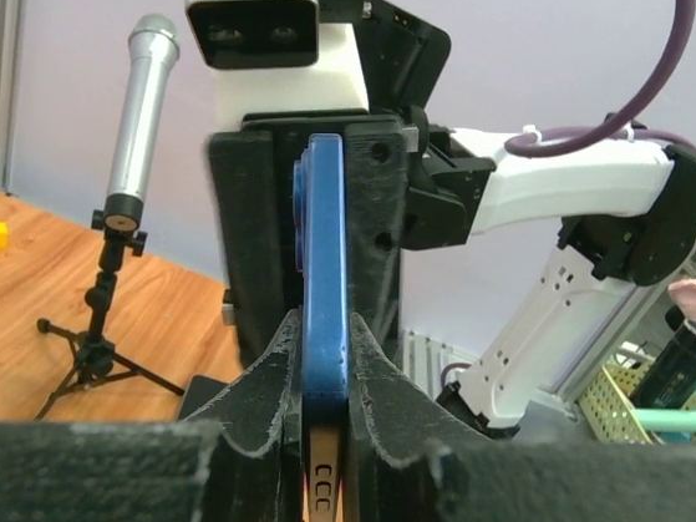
- How far into the scene is the spot at pixel 329,196, counting from the camera?
A) 74 millimeters
B) 166 millimeters
C) 111 millimeters
- C
- hey which is further back, the spot at pixel 319,307 or the spot at pixel 360,339
A) the spot at pixel 319,307
B) the spot at pixel 360,339
- B
- Estimate the real-world distance between the spot at pixel 319,307 and the spot at pixel 329,196.
A) 47 millimeters
B) 87 millimeters
C) 26 millimeters
D) 14 millimeters
- C
- The spot at pixel 235,193 and the spot at pixel 94,398: which is further from the camera?
A) the spot at pixel 235,193
B) the spot at pixel 94,398
- B
- So how far away from us is the spot at pixel 348,206 in this picture?
A) 123 millimeters
B) 79 millimeters
C) 192 millimeters
D) 298 millimeters
- C
- what depth is the spot at pixel 391,189 at
A) 192 millimeters
B) 101 millimeters
- A
- Say how far the spot at pixel 348,206 is from the spot at pixel 360,339.
A) 18 millimeters
B) 81 millimeters
C) 38 millimeters
D) 8 millimeters
- B
- How far from the spot at pixel 94,398 is the spot at pixel 391,189?
A) 2064 millimeters
B) 1295 millimeters
C) 510 millimeters
D) 813 millimeters
- C
